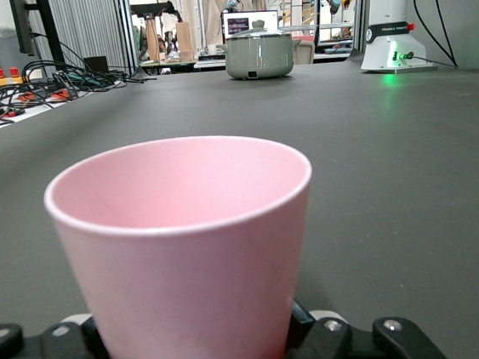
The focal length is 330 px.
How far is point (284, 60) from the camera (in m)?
1.140
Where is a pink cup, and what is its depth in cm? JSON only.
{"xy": [179, 230], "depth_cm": 7.1}
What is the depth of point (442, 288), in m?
0.158
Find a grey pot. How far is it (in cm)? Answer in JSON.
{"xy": [259, 53], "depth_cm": 109.7}
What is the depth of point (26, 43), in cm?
107.8
